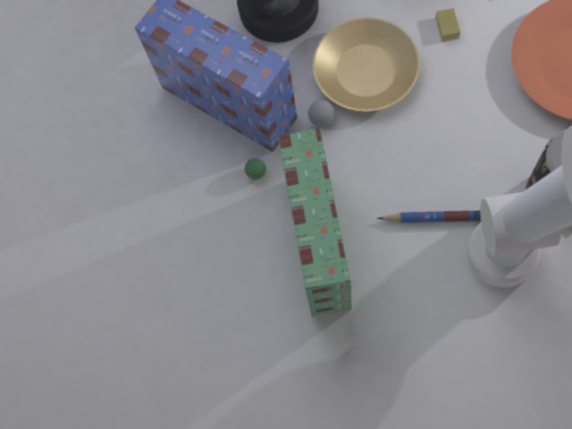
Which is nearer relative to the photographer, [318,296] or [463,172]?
[318,296]

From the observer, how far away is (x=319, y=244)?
3.325ft

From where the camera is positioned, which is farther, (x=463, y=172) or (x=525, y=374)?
(x=463, y=172)

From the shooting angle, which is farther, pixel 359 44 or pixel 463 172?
pixel 359 44

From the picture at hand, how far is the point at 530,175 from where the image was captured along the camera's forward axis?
115.0cm

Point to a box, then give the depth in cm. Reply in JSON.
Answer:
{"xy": [219, 71], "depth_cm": 108.4}

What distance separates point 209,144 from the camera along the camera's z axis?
1240 millimetres

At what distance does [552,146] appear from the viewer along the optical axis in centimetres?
104.9

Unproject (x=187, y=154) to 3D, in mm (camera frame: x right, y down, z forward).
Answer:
(-146, -89, 1237)

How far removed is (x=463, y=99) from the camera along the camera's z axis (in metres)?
1.231

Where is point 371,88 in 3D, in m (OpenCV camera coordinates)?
(0.127, -0.186, 1.244)

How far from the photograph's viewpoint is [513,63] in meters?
1.216

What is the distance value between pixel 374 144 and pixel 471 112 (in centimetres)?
14.9

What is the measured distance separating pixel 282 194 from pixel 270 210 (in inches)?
1.18

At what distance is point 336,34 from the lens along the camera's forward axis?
4.139ft

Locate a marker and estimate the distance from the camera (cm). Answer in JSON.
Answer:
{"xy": [434, 216], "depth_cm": 115.9}

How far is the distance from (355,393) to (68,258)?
44.8 cm

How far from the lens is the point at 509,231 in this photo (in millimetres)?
975

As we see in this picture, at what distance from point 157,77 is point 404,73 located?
366mm
